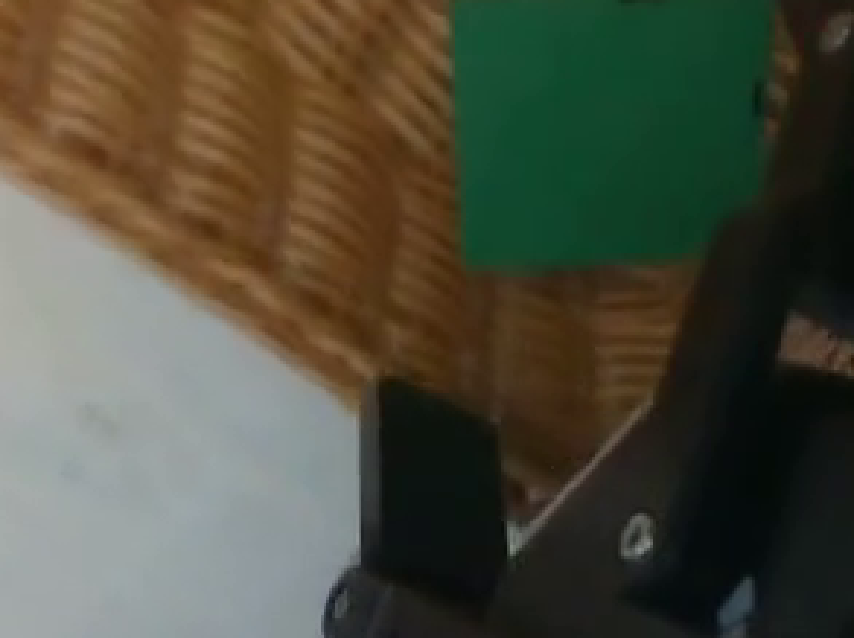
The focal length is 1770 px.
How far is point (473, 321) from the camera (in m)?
0.339
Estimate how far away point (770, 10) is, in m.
0.271
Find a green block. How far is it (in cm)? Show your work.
Location: (610, 10)
Edge pixels: (456, 82), (765, 71)
Apparent size = √((765 − 456)² + (82 − 71)²) = 309 px
Actual size ≈ 4.8 cm
Depth = focal length × actual size / apparent size = 1770 × 4.8 / 309 = 27.5 cm
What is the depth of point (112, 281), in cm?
38.8
